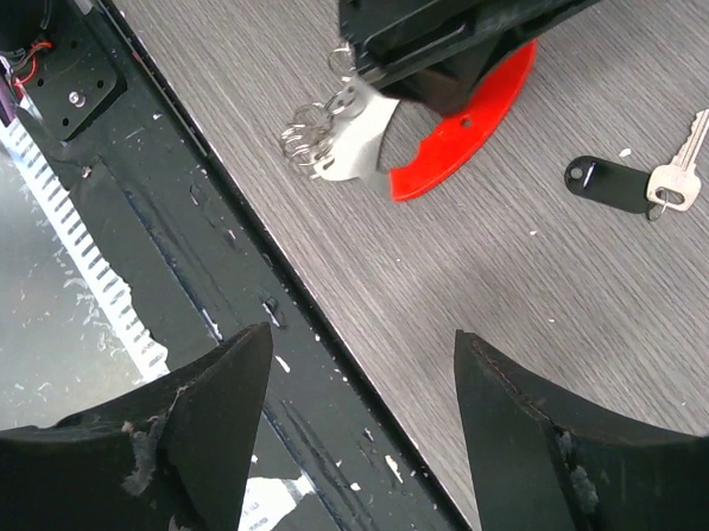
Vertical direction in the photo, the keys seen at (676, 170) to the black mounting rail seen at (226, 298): down.
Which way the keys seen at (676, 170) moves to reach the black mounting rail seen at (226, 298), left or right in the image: left.
